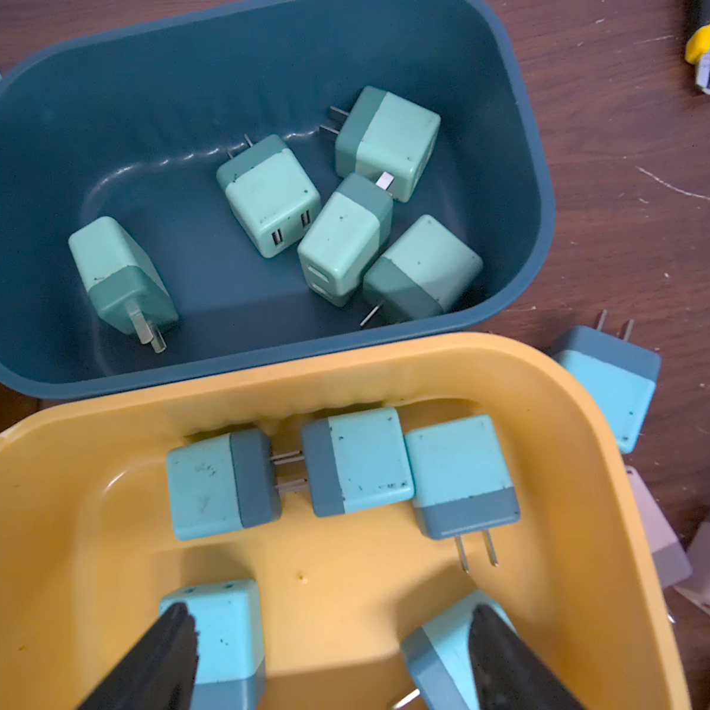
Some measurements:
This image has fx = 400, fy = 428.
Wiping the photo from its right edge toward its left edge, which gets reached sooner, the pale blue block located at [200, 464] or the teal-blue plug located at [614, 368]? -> the teal-blue plug
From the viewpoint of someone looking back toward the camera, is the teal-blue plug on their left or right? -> left
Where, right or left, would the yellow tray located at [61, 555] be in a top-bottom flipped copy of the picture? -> left
